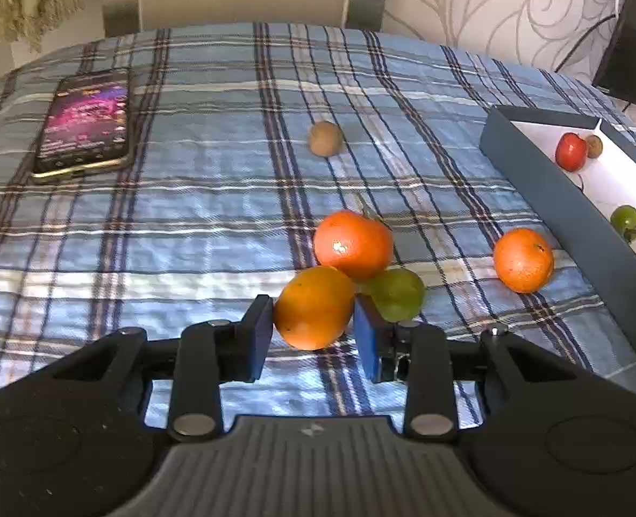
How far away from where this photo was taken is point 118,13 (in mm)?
408

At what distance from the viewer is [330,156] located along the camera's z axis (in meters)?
0.28

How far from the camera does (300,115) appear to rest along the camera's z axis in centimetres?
31.0

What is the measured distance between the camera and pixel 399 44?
1.348ft

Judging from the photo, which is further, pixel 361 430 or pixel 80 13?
pixel 80 13

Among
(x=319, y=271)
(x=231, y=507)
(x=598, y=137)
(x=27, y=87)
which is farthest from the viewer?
(x=598, y=137)

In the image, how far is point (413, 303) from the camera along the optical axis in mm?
183

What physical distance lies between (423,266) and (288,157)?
11.9 cm

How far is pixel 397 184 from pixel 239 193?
4.12 inches

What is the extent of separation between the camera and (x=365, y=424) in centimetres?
6.5

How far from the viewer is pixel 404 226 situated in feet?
0.79

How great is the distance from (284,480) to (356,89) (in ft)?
1.19

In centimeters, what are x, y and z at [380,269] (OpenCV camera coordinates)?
(2.9, 0.6, 18.9)

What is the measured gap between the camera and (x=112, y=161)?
0.773 feet

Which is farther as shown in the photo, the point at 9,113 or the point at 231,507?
the point at 9,113

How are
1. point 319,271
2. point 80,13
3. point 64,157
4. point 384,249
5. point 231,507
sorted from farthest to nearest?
point 80,13, point 64,157, point 384,249, point 319,271, point 231,507

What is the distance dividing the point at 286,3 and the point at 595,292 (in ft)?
1.59

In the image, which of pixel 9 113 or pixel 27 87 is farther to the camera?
pixel 27 87

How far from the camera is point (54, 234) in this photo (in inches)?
7.76

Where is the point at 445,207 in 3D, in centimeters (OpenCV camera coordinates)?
(8.5, -3.2, 25.6)

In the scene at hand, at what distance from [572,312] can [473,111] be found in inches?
9.67

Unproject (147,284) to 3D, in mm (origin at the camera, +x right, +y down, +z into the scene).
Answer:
(-85, 15, 188)

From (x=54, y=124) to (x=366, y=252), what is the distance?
259 millimetres
